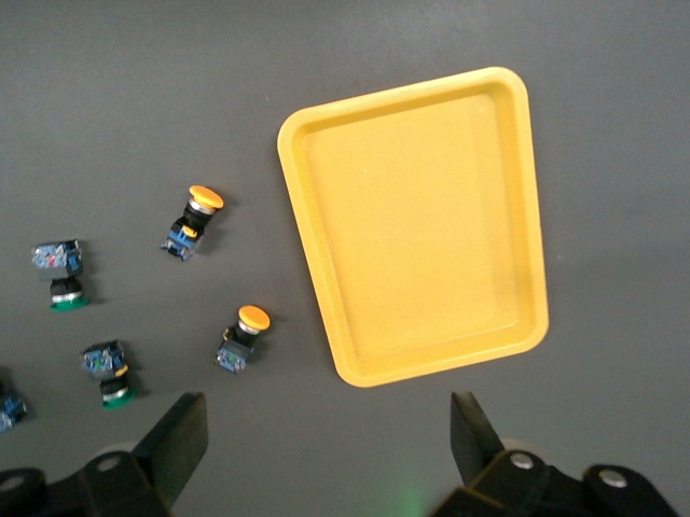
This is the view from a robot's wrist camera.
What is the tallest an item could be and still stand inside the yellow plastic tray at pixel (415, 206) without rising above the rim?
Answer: ~30 mm
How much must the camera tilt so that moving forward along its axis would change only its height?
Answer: ~16°
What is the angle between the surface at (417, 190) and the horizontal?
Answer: ~0°
